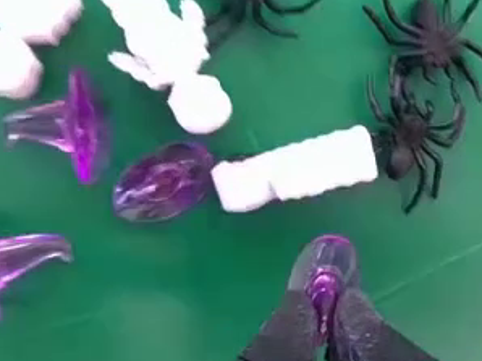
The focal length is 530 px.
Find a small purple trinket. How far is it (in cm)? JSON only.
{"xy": [63, 123], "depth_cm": 11.5}
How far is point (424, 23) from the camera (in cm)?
12.1
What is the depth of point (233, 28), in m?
0.12
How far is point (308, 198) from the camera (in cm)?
12.5
